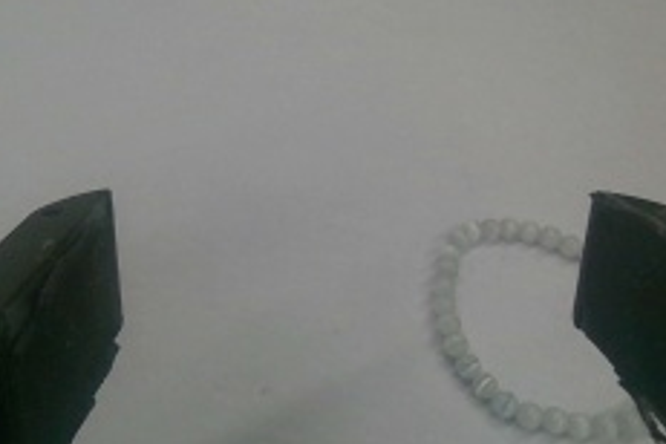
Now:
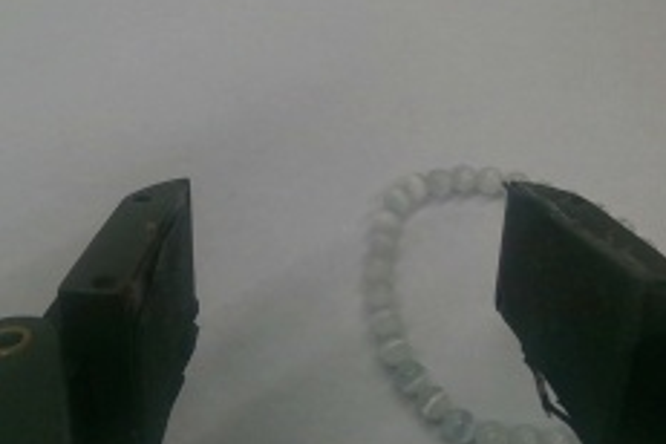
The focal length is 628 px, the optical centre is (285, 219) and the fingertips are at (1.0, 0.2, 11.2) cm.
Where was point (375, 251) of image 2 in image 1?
[440, 274]
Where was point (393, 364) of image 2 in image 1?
[454, 356]
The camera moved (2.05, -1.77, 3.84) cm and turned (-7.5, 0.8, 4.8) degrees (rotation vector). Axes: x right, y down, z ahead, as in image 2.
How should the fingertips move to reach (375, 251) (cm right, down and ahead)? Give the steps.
Match in image 1: (440, 274)
Lens distortion: small
Corrected for the turn = (440, 274) rotated by (7.5, -0.8, -4.8) degrees = (431, 179)
Disparity in y = 179 - 251 = -72 px
Pixels from centre = 179 - 219 = -40 px
Depth = (focal length × move down - pixels from centre × move ahead) / disparity = (628 × (-1.77) - (-40) × 3.84) / (-72) = (-1111.56 - (-153.6)) / (-72) = -957.96 / (-72) = 13.3 cm
Right of the camera = (x - centre x) × depth / focal length = (375 - 285) × 13.3 / 628 = 1.9 cm
Down from the camera = (y - centre y) × depth / focal length = (251 - 219) × 13.3 / 628 = 0.7 cm
From the fingertips = (right, down, depth) - fingertips = (1.9, 0.7, 13.3) - (1.0, 0.2, 11.2) = (0.9, 0.5, 2.1) cm
If I closed now, would that point be between the fingertips? no
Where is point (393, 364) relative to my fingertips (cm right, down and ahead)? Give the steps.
Match in image 1: (454, 356)
Lens distortion: small
Corrected for the turn = (454, 356) rotated by (7.5, -0.8, -4.8) degrees = (449, 258)
Disparity in y = 258 - 364 = -106 px
Pixels from centre = 258 - 219 = 39 px
Depth = (focal length × move down - pixels from centre × move ahead) / disparity = (628 × (-1.77) - 39 × 3.84) / (-106) = (-1111.56 - 149.76) / (-106) = -1261.32 / (-106) = 11.9 cm
Right of the camera = (x - centre x) × depth / focal length = (393 - 285) × 11.9 / 628 = 2.0 cm
Down from the camera = (y - centre y) × depth / focal length = (364 - 219) × 11.9 / 628 = 2.7 cm
From the fingertips = (right, down, depth) - fingertips = (2.0, 2.7, 11.9) - (1.0, 0.2, 11.2) = (1.0, 2.5, 0.7) cm
If I closed now, would that point be between the fingertips? no
